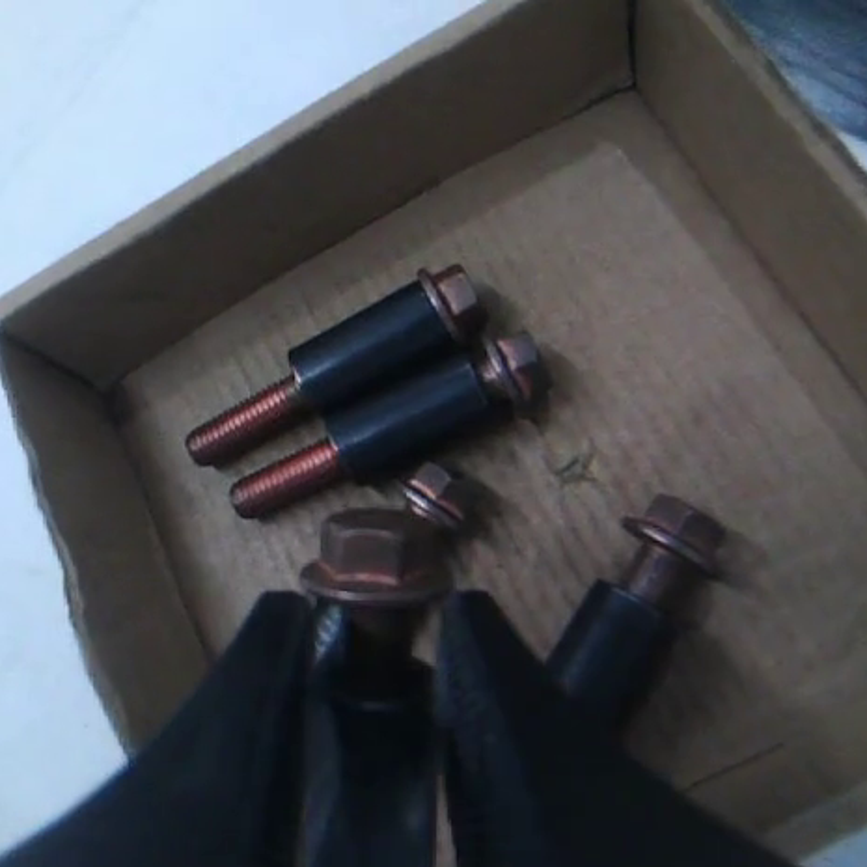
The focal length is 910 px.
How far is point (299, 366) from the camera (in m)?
0.200
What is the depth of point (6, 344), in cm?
19.8
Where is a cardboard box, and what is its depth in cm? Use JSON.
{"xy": [756, 334], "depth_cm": 19.5}
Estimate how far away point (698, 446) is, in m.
0.192
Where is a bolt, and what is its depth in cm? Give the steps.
Location: (433, 316)
Edge pixels: (190, 433), (474, 292)
Span in the image = √((474 − 190)² + (433 − 292)²) = 317 px
Actual span ≈ 7.3 cm
Distance = focal length × actual span / span in the image = 910 × 7.3 / 317 = 21.0 cm
